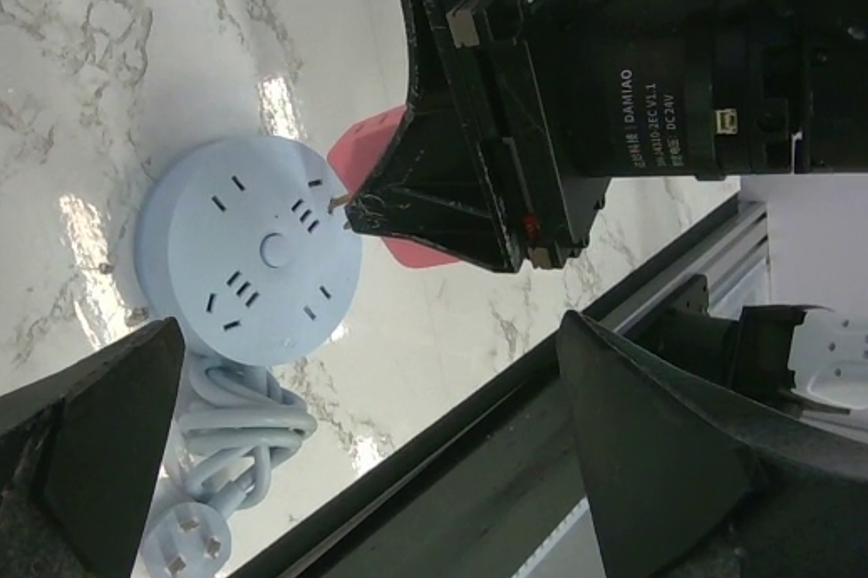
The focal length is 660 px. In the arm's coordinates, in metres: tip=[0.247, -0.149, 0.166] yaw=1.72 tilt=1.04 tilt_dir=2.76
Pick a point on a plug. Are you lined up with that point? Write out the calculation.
Plug: pixel (185, 552)
Going straight down, the gripper lands at: (118, 284)
Error right in the image ≈ 0.019 m
Error up in the image ≈ -0.114 m
Image right, in the arm's axes = (cos(yaw), sin(yaw)) = (cos(1.72), sin(1.72)) = (-0.149, 0.989)
Image up, in the arm's axes = (-sin(yaw), cos(yaw)) = (-0.989, -0.149)
Move = error right × image right + error up × image up = 0.019 × (-0.149, 0.989) + (-0.114) × (-0.989, -0.149) = (0.110, 0.036) m
New position = tip + move = (0.247, -0.149) + (0.110, 0.036) = (0.357, -0.113) m
Distance to move = √(0.110² + 0.036²) = 0.116 m
Lined up (within 0.02 m)? 0.116 ≥ 0.02, so no
